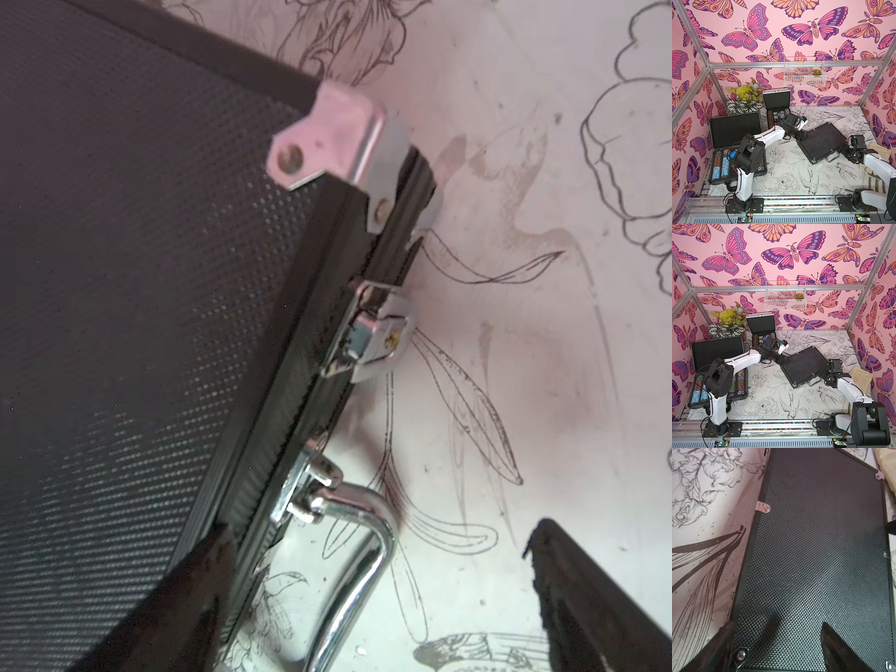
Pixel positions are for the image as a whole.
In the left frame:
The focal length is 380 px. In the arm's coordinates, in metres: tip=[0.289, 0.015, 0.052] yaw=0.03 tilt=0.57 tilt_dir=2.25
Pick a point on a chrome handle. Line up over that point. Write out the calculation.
Chrome handle: pixel (372, 566)
Spot straight below the gripper: (429, 477)
Error right in the picture ≈ -0.021 m
Error up in the picture ≈ -0.033 m
Picture right, in the arm's axes = (cos(yaw), sin(yaw)) = (cos(0.03), sin(0.03)) = (1.000, 0.030)
Picture up, in the arm's axes = (-sin(yaw), cos(yaw)) = (-0.030, 1.000)
Move = error right · picture right + error up · picture up = -0.021 · (1.000, 0.030) + (-0.033) · (-0.030, 1.000) = (-0.020, -0.034) m
Goal = tip + move = (0.289, 0.015) + (-0.020, -0.034) = (0.269, -0.019) m
Distance to move = √((-0.020)² + (-0.034)²) = 0.039 m
Lined up before moving (within 0.02 m)? 0.039 ≥ 0.02, so no
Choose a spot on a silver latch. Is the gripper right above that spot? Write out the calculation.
Silver latch: pixel (379, 343)
Spot straight below the gripper: (429, 477)
Error right in the picture ≈ -0.007 m
Error up in the picture ≈ 0.046 m
Picture right, in the arm's axes = (cos(yaw), sin(yaw)) = (cos(0.03), sin(0.03)) = (1.000, 0.030)
Picture up, in the arm's axes = (-sin(yaw), cos(yaw)) = (-0.030, 1.000)
Move = error right · picture right + error up · picture up = -0.007 · (1.000, 0.030) + 0.046 · (-0.030, 1.000) = (-0.008, 0.046) m
Goal = tip + move = (0.289, 0.015) + (-0.008, 0.046) = (0.281, 0.061) m
Distance to move = √((-0.008)² + 0.046²) = 0.047 m
Lined up (within 0.02 m)? 0.047 ≥ 0.02, so no
